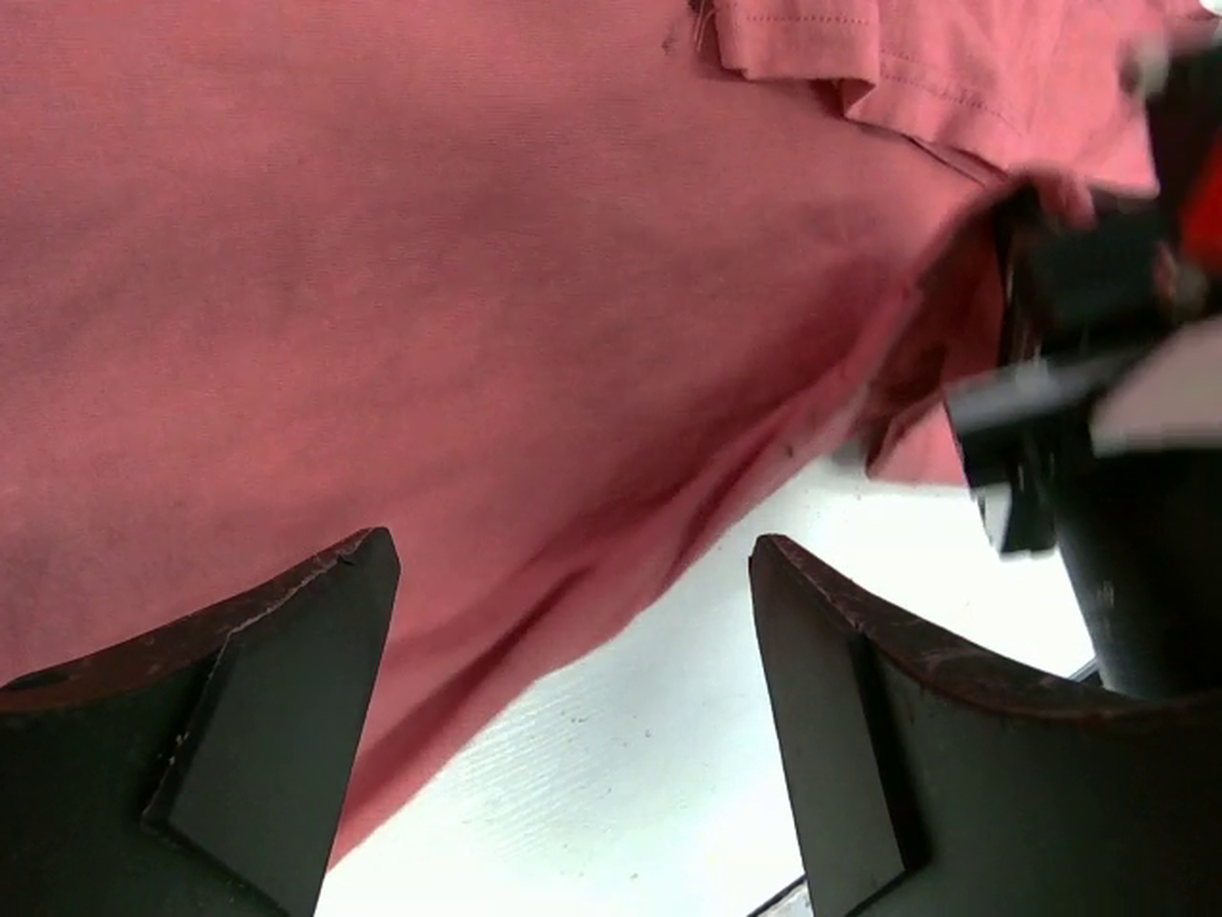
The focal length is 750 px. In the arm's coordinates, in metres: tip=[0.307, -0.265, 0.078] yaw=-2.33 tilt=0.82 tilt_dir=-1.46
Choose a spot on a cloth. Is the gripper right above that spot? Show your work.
Cloth: pixel (516, 285)
Spot straight below the gripper: (455, 478)
Offset right in the picture ≈ 0.018 m
Offset up in the picture ≈ 0.048 m
Picture right, in the arm's axes = (cos(yaw), sin(yaw)) = (cos(-2.33), sin(-2.33)) = (-0.688, -0.725)
Picture up, in the arm's axes = (-sin(yaw), cos(yaw)) = (0.725, -0.688)
Move = offset right × picture right + offset up × picture up = 0.018 × (-0.688, -0.725) + 0.048 × (0.725, -0.688) = (0.022, -0.046) m
Target = tip + move = (0.307, -0.265) + (0.022, -0.046) = (0.329, -0.311) m
Distance to move = √(0.022² + (-0.046)²) = 0.051 m
Lined up (within 0.02 m)? 0.051 ≥ 0.02, so no
